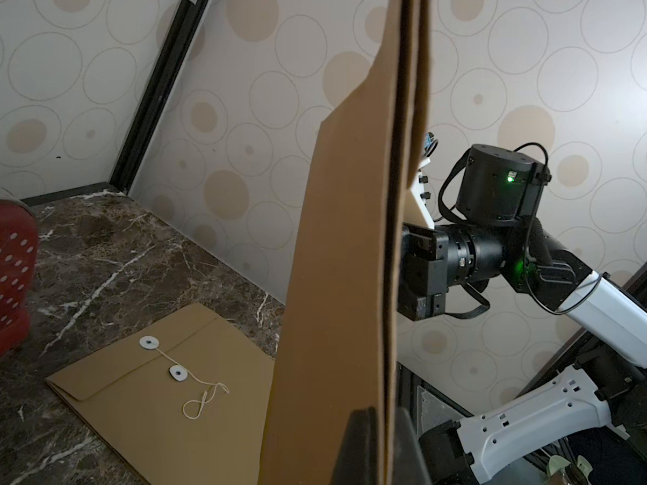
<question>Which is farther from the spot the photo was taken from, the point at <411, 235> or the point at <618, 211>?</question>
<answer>It would be the point at <618, 211>.</answer>
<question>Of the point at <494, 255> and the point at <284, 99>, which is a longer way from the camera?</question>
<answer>That's the point at <284, 99>.</answer>
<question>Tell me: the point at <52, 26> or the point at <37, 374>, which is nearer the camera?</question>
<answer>The nearer one is the point at <37, 374>.</answer>
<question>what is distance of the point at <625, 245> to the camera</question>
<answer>The point at <625, 245> sits about 63.7 centimeters away.</answer>
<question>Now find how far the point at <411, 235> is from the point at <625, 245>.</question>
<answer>That's roughly 62.7 centimeters.</answer>
